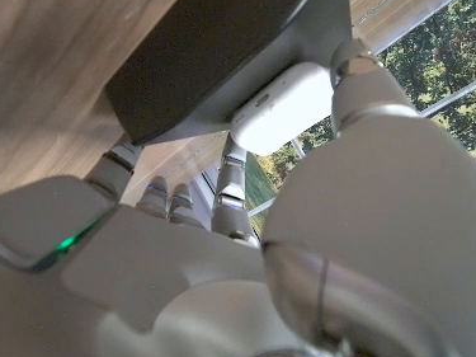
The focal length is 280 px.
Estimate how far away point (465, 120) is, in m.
0.480
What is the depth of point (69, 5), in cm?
8.2
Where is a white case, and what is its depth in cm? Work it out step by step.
Position in the image: (282, 107)
Edges: (268, 87), (300, 133)
Apparent size = √((300 − 268)² + (133 − 87)²) = 56 px
Physical size ≈ 2.9 cm
Depth = focal length × physical size / apparent size = 280 × 2.9 / 56 = 14.5 cm
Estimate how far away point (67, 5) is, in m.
0.082
